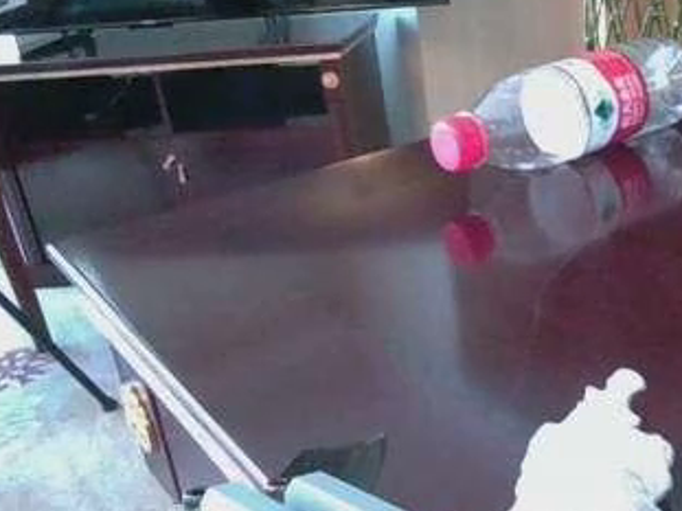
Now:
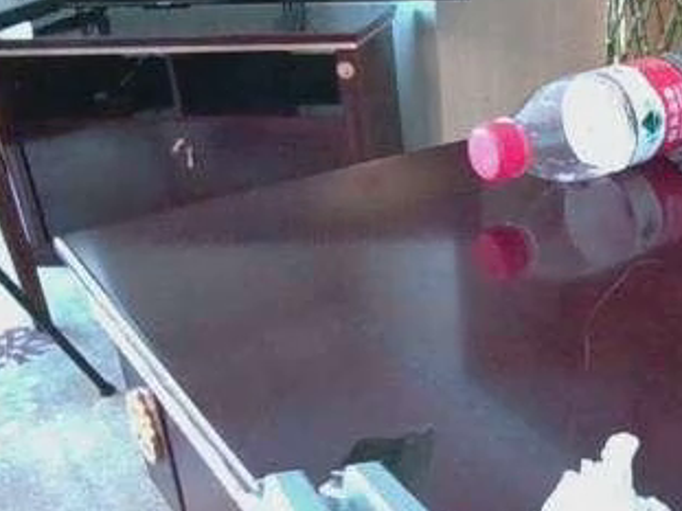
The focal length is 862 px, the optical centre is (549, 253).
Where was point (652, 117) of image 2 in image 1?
[604, 105]
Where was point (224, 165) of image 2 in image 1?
[216, 180]
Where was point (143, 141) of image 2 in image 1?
[135, 159]
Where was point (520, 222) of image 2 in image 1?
[486, 211]
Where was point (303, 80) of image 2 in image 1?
[289, 92]
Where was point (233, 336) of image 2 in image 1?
[214, 323]
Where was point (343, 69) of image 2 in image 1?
[327, 79]
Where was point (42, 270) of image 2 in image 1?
[41, 292]
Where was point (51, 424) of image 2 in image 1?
[56, 441]
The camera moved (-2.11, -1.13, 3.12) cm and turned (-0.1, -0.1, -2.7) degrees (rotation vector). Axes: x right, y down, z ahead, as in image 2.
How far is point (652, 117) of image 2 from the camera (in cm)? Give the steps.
In image 1: (604, 105)
Lens distortion: small
Corrected for the turn = (604, 105) rotated by (0.1, 0.1, 2.7) degrees = (612, 106)
Disparity in x = 612 − 652 = -40 px
Pixels from centre = 612 − 549 = 63 px
Depth = (focal length × move right − pixels from centre × move ahead) / disparity = (862 × (-2.11) − 63 × 3.12) / (-40) = (-1818.82 − 196.56) / (-40) = -2015.38 / (-40) = 50.4 cm
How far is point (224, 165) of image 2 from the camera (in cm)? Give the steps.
In image 1: (216, 180)
Lens distortion: small
Corrected for the turn = (216, 180) rotated by (0.1, 0.1, 2.7) degrees = (222, 163)
Disparity in x = 222 − 224 = -2 px, too small to triangulate
Depth ≈ 234.8 cm
